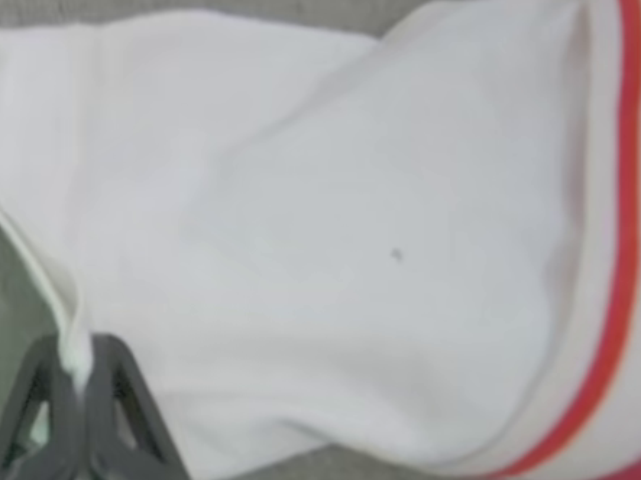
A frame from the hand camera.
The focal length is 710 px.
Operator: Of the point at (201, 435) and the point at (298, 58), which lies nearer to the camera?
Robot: the point at (201, 435)
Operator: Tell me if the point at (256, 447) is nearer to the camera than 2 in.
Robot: no
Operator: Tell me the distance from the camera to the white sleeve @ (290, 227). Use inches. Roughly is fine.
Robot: approx. 5 in
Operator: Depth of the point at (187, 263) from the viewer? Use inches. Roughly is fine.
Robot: approx. 4 in
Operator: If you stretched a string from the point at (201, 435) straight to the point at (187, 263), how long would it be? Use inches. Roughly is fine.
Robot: approx. 1 in
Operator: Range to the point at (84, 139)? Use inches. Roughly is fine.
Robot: approx. 5 in
